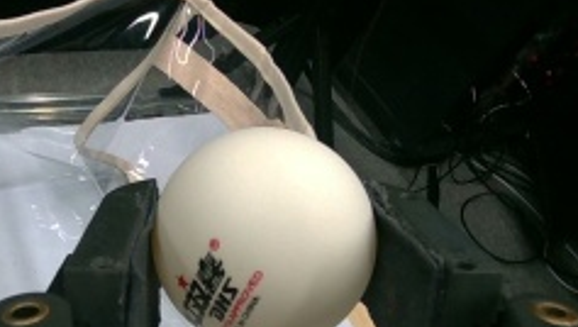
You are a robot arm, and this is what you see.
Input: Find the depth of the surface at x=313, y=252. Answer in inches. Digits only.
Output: 3.2
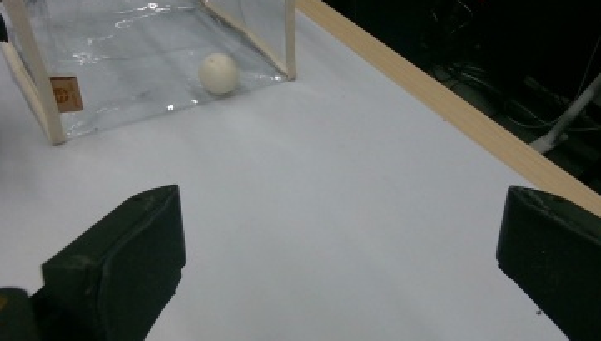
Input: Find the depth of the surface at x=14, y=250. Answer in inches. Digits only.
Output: 9.4
